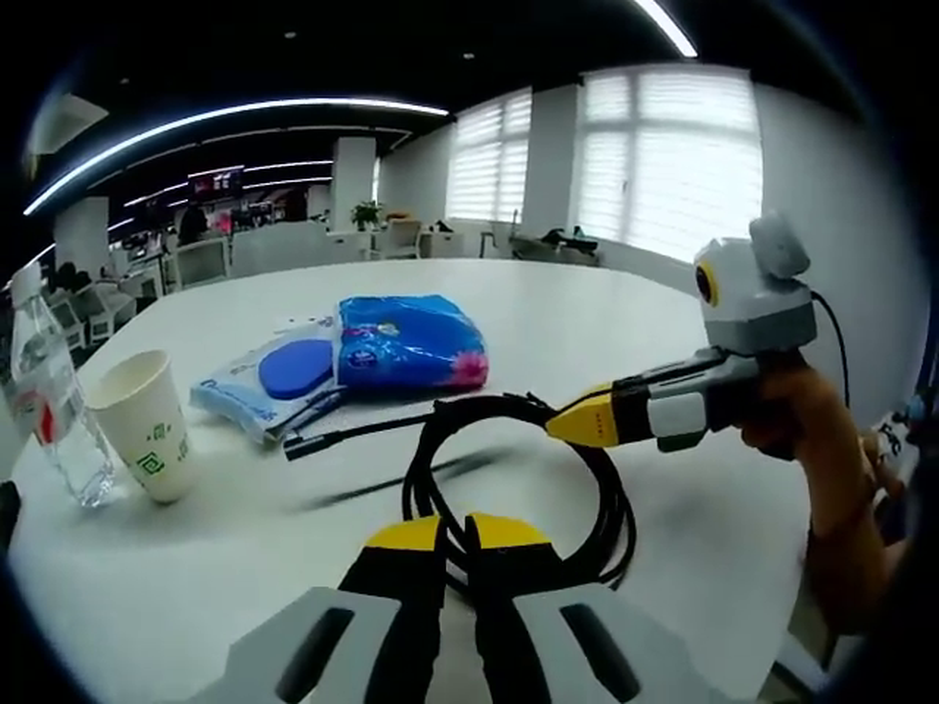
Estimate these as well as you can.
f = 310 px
What's the z-distance of the blue tissue pack near (399, 341) from the camera? Spell it out.
Twenty-six centimetres.
